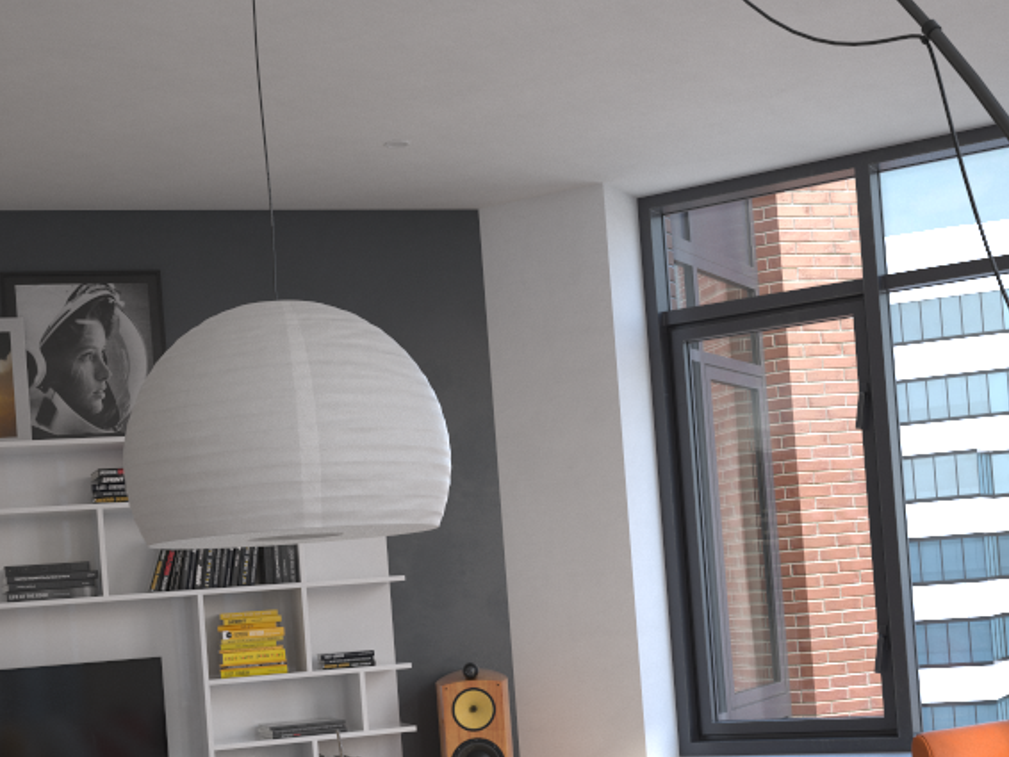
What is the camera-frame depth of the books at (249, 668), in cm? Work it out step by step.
Edges: (220, 672), (287, 666)
Physical size across the line of sight ≈ 26.6 cm
Apparent size = √((287 − 220)² + (672 − 666)²) = 67 px
Focal length ≈ 1580 px
Distance from the camera = focal length × physical size ÷ apparent size = 1580 × 26.6 ÷ 67 = 627.3 cm
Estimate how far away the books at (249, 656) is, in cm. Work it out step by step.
Edges: (219, 658), (286, 655)
Physical size across the line of sight ≈ 26.4 cm
Apparent size = √((286 − 219)² + (658 − 655)²) = 67 px
Distance from the camera = focal length × physical size ÷ apparent size = 1580 × 26.4 ÷ 67 = 622.6 cm
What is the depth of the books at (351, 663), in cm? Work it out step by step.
Edges: (320, 667), (374, 660)
Physical size across the line of sight ≈ 21.8 cm
Apparent size = √((374 − 320)² + (667 − 660)²) = 54 px
Distance from the camera = focal length × physical size ÷ apparent size = 1580 × 21.8 ÷ 54 = 637.9 cm
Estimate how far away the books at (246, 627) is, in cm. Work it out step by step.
Edges: (220, 630), (281, 624)
Physical size across the line of sight ≈ 24.3 cm
Apparent size = √((281 − 220)² + (630 − 624)²) = 61 px
Distance from the camera = focal length × physical size ÷ apparent size = 1580 × 24.3 ÷ 61 = 629.4 cm
